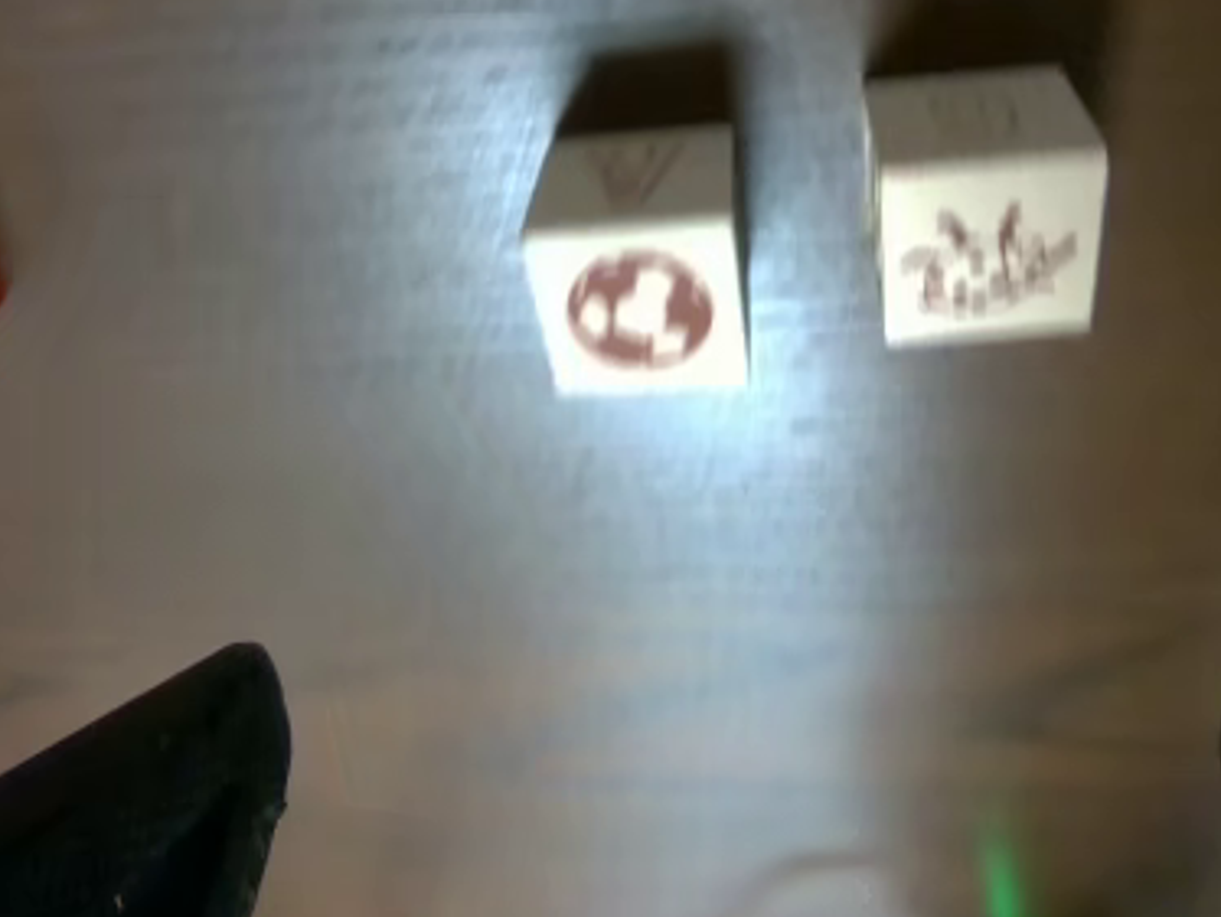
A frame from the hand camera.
the lettered block at (631, 217) width	3.0 cm
